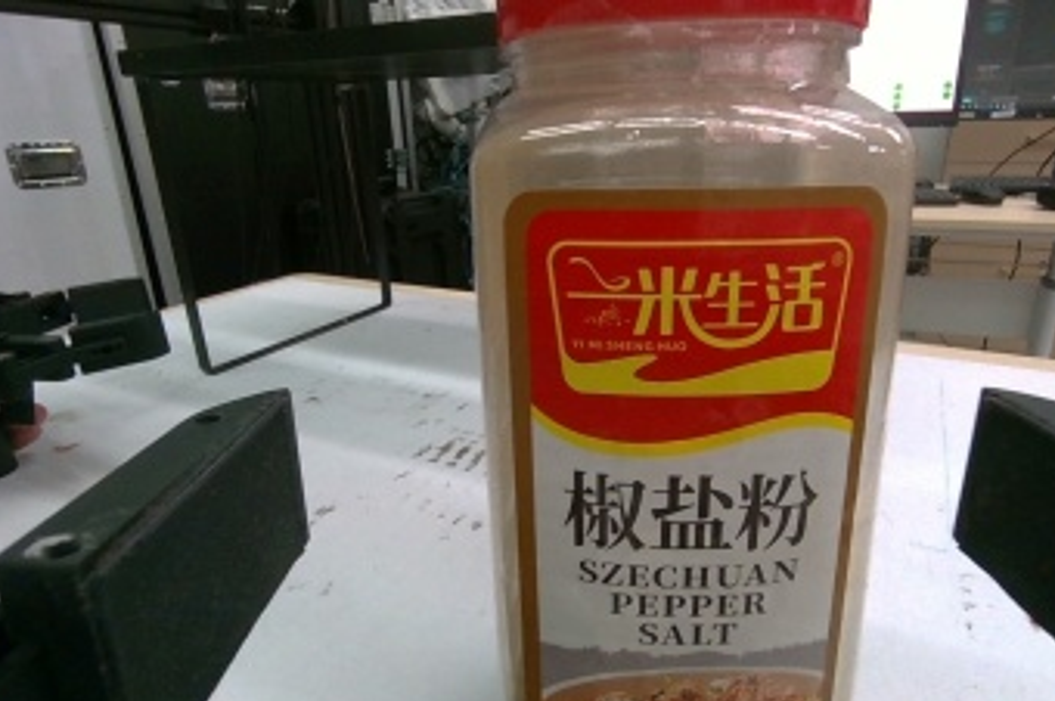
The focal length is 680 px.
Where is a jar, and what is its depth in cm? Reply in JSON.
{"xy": [693, 178], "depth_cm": 9.3}
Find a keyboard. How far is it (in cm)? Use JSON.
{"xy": [1019, 184], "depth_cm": 146.6}
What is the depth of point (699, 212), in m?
0.094
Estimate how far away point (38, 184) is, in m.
1.629
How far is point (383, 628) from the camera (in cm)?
24.5
